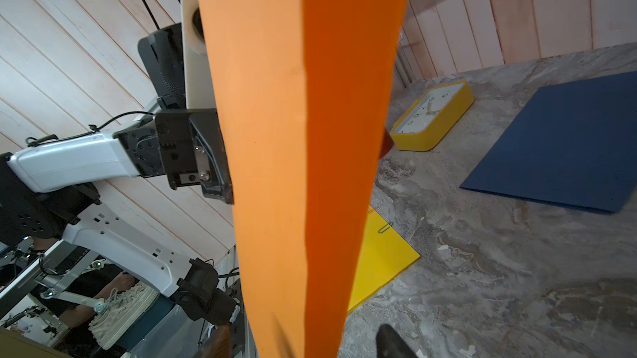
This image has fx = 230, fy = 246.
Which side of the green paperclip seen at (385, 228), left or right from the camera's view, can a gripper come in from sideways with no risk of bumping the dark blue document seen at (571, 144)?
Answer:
left
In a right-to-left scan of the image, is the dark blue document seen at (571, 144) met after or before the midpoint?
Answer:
before
